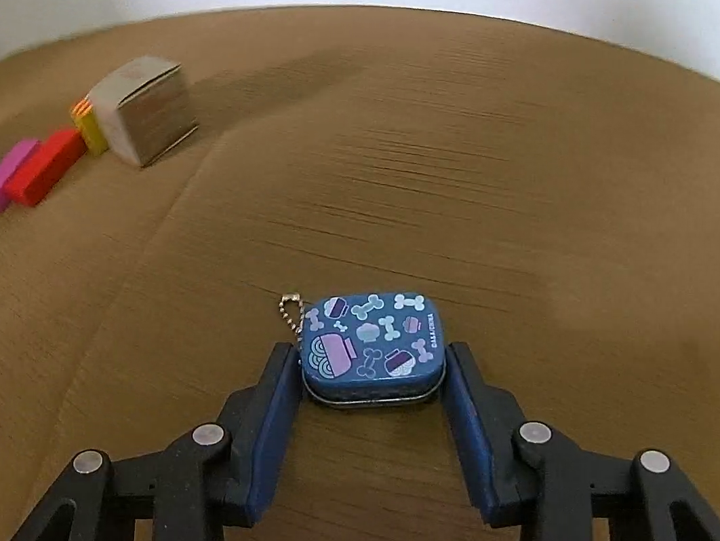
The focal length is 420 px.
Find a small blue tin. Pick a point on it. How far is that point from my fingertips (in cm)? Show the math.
Where the fingertips would meet: at (376, 364), depth ≈ 12.9 cm
Small blue tin: at (374, 347), depth ≈ 10.4 cm
Ahead = object depth - fingertip depth = 10.4 - 12.9 = -2.5 cm
Right of the fingertips ≈ -0.1 cm
Down from the fingertips ≈ -1.2 cm
Distance = sqrt(ahead^2 + right^2 + down^2) = sqrt((-2.5)^2 + (-0.1)^2 + (-1.2)^2) = 2.8 cm
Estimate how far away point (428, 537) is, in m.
0.103
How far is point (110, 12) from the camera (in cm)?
44.2
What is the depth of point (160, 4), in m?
0.433
